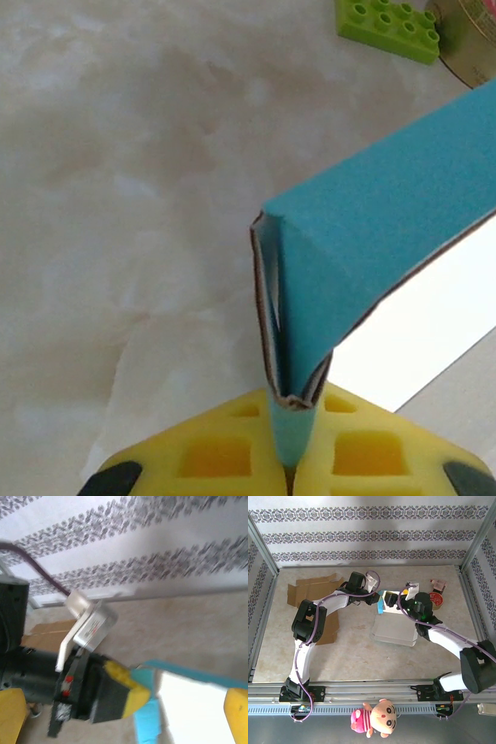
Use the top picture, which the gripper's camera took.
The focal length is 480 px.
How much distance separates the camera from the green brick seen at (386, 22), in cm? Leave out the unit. 26.9
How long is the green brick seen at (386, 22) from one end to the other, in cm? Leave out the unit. 6.6
